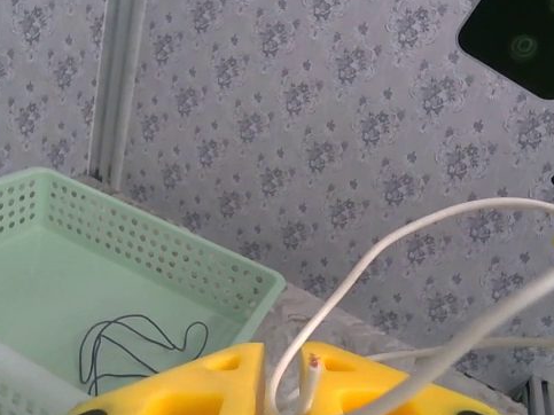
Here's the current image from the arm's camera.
- The pale green basket at (189, 266) — depth (inches)? Number only.
= 20
- How far is the point at (282, 69) from where the picture was taken (inches)? Number only.
= 24
- Need to know the nearer one: the point at (460, 34) or the point at (37, 115).
= point at (460, 34)
- How much distance separates the camera from the point at (91, 91) (inches)? Number only.
= 28
- Tell me the distance from the camera to the point at (294, 265). [inches] Number only.
= 27
